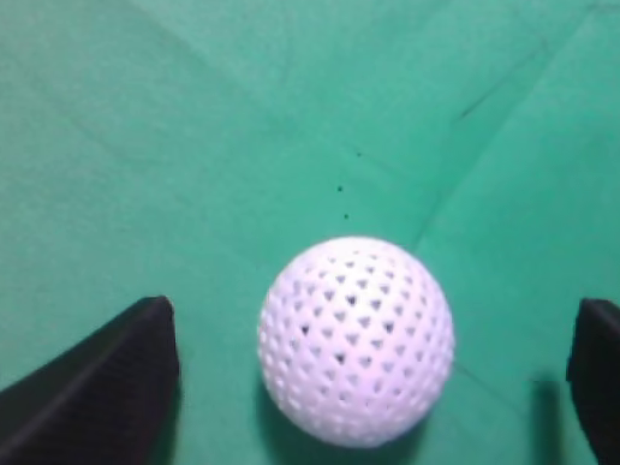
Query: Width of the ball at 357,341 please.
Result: 3.8 centimetres.
